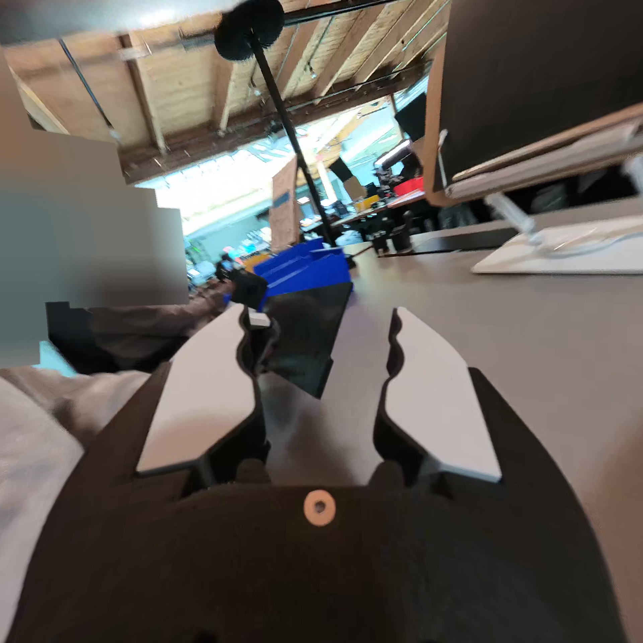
Operator: What's the z-distance of the spot at pixel (x=287, y=171) from the camera?
Robot: 1395 mm
Operator: What's the z-distance of the spot at pixel (x=58, y=1) from the camera?
Robot: 1523 mm
Operator: What's the z-distance of the spot at pixel (x=474, y=369) from the camera?
Robot: 90 mm
Operator: What's the z-distance of the spot at pixel (x=324, y=314) from the camera?
Robot: 178 mm
Operator: What's the z-distance of the spot at pixel (x=310, y=342) from the camera?
Robot: 179 mm
Operator: What's the z-distance of the spot at pixel (x=454, y=345) from the camera?
Robot: 308 mm
Operator: The spot at pixel (x=310, y=342) and the spot at pixel (x=324, y=314): distance?
Robot: 21 mm
Operator: Let me check the distance from the spot at pixel (x=287, y=171) to the spot at pixel (x=58, y=1).
Robot: 1673 mm
